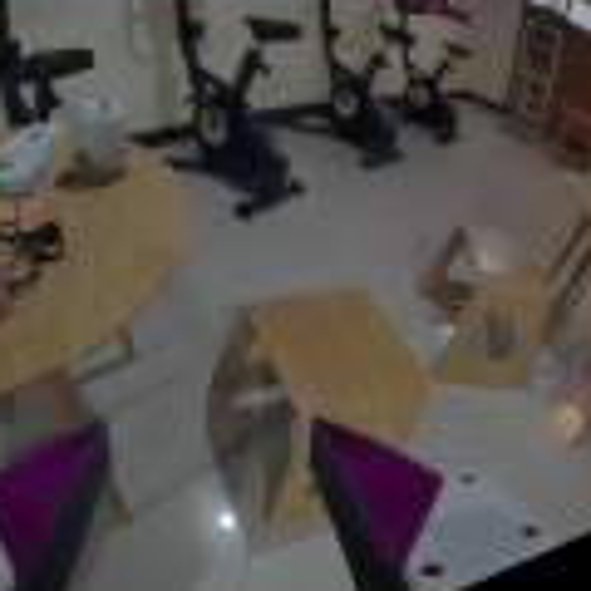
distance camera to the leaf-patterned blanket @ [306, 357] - Not in this picture
the spot at [233, 421] z-depth - 1.3 m
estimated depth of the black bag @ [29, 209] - No black bag in view
the small wooden table @ [327, 347] depth value - 1.0 m
the round wooden table @ [41, 322] distance from lens - 0.5 m
